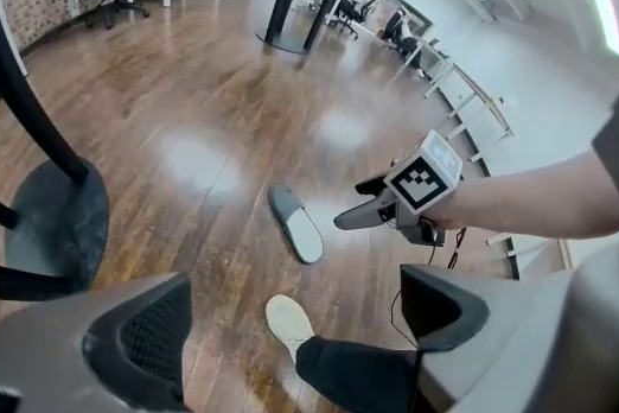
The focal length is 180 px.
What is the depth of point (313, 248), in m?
0.645
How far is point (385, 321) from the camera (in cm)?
62.3
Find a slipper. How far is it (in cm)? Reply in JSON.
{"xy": [297, 223], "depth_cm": 65.8}
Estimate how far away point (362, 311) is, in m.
0.613
